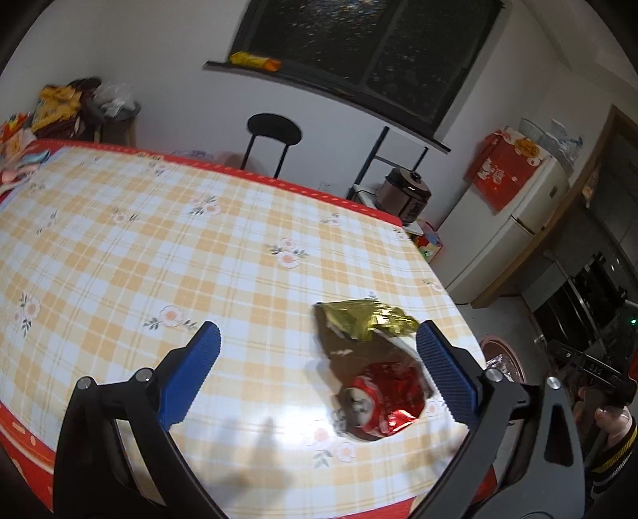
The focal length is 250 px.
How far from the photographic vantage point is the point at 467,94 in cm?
115.4

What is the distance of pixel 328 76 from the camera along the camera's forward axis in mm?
1107

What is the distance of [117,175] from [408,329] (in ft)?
2.052

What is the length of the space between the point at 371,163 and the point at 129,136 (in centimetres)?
144.6

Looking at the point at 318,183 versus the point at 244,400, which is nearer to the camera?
the point at 244,400

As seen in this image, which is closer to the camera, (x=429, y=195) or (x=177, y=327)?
(x=177, y=327)

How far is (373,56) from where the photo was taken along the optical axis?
103.9 centimetres

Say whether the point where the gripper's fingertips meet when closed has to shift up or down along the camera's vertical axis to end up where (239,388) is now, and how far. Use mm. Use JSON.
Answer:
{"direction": "down", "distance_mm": 113}

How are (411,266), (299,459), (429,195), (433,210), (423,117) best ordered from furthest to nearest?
(433,210)
(423,117)
(429,195)
(411,266)
(299,459)

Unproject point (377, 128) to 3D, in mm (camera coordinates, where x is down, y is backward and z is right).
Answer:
(-753, -1285, 342)

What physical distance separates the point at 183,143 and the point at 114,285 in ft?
3.867

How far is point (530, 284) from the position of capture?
230.6 centimetres

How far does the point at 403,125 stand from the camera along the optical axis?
128.3cm

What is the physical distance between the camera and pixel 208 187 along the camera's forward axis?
1.515ft

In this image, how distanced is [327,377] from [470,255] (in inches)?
62.32

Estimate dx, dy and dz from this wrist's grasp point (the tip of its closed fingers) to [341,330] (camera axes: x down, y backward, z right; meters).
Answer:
(0.059, -0.170, 0.028)

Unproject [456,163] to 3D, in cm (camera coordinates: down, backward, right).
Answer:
(-68.9, -153.2, 101.8)

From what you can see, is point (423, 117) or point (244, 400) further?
point (423, 117)

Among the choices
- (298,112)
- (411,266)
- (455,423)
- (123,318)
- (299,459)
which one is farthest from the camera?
(298,112)

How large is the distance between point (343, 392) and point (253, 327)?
14.2cm

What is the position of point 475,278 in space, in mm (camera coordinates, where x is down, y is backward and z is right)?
(163, -1541, 1143)

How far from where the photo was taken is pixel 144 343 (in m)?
0.221

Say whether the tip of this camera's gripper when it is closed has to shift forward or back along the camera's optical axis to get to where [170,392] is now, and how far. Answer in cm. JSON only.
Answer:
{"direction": "back", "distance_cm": 7.0}

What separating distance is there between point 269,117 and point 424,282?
2.868 ft

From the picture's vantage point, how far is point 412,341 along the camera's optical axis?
28.5 centimetres

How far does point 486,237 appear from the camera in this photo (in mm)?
1357

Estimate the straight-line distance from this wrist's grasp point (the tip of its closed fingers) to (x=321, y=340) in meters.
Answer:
0.209
